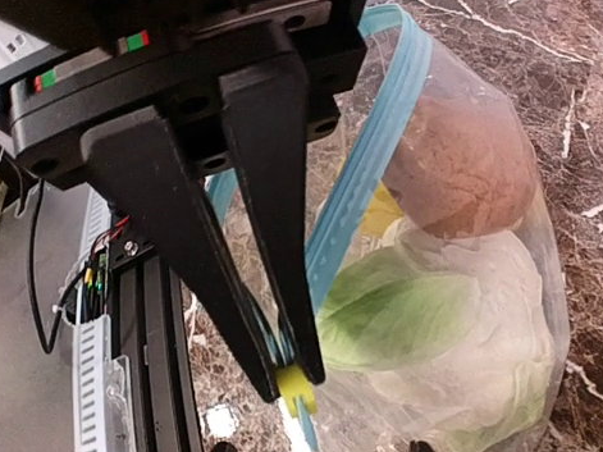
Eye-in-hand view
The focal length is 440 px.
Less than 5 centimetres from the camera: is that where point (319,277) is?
no
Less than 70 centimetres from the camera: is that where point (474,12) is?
yes
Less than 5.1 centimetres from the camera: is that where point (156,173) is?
no
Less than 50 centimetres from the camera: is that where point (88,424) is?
yes
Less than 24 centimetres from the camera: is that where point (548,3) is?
no
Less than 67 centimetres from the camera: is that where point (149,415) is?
yes
